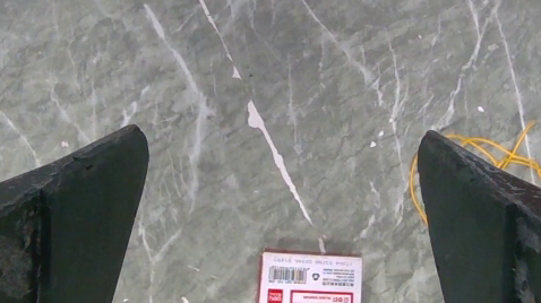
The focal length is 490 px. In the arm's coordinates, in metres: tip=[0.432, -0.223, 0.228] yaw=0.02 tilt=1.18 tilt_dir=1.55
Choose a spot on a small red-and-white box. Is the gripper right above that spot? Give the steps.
Small red-and-white box: at (310, 282)
Where the gripper would land: (260, 190)
Offset right in the image ≈ 0.036 m
Offset up in the image ≈ -0.061 m
Image right, in the arm's axes = (cos(yaw), sin(yaw)) = (cos(0.02), sin(0.02)) = (1.000, 0.020)
Image up, in the arm's axes = (-sin(yaw), cos(yaw)) = (-0.020, 1.000)
Move = offset right × image right + offset up × image up = 0.036 × (1.000, 0.020) + (-0.061) × (-0.020, 1.000) = (0.037, -0.060) m
New position = tip + move = (0.432, -0.223) + (0.037, -0.060) = (0.469, -0.283) m
Length of the move = √(0.037² + (-0.060)²) = 0.070 m
Lined up (within 0.02 m)? 0.070 ≥ 0.02, so no
